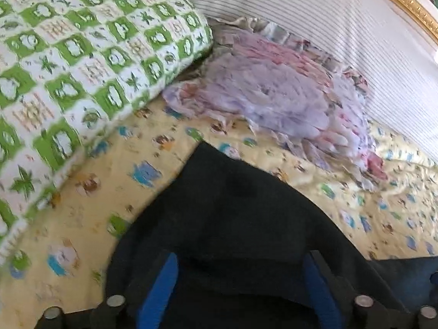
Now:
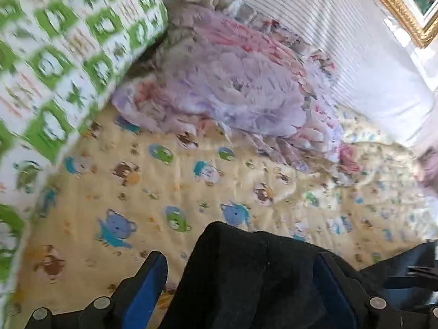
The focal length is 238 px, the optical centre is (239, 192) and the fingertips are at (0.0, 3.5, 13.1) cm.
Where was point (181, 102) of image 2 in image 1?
[217, 101]
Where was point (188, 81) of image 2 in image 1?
[223, 85]
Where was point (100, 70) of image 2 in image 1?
[153, 69]
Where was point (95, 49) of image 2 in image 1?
[150, 54]
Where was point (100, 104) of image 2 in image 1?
[152, 93]
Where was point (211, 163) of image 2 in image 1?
[235, 146]
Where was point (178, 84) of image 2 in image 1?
[215, 86]
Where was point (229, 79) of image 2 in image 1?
[258, 85]
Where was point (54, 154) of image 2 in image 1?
[112, 113]
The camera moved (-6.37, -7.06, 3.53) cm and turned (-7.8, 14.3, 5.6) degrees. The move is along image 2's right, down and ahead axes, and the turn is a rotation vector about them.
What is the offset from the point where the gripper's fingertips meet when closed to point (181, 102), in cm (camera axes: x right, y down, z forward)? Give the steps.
Same point in image 1: (217, 101)
Lens distortion: small
Without the rotation = (217, 101) rotated by (7.8, -14.3, -5.6) degrees = (139, 60)
Parallax in x = 139 - 181 = -42 px
Pixels from centre = 139 - 239 = -100 px
Depth = (focal length * move right - pixels from centre * move ahead) / parallax = (238 * (-6.37) - (-100) * 3.53) / (-42) = (-1516.06 - (-353)) / (-42) = -1163.06 / (-42) = 27.7 cm
Right of the camera: about -7.2 cm
Down from the camera: about -11.1 cm
Offset = (right, down, depth) - fingertips = (-7.2, -11.1, 27.7) - (0.0, 3.5, 13.1) = (-7.2, -14.6, 14.6) cm
Between the fingers? no
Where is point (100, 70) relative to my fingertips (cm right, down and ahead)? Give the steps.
Same point in image 1: (153, 69)
Lens distortion: significant, but it mostly cancels in the depth
Without the rotation = (153, 69) rotated by (7.8, -14.3, -5.6) degrees = (48, 16)
Parallax in y = 16 - 70 = -54 px
Pixels from centre = 16 - 192 = -176 px
Depth = (focal length * move down - pixels from centre * move ahead) / parallax = (238 * (-7.06) - (-176) * 3.53) / (-54) = (-1680.28 - (-621.28)) / (-54) = -1059 / (-54) = 19.6 cm
Right of the camera: about -14.8 cm
Down from the camera: about -12.8 cm
Offset = (right, down, depth) - fingertips = (-14.8, -12.8, 19.6) - (0.0, 3.5, 13.1) = (-14.8, -16.3, 6.5) cm
Between the fingers? no
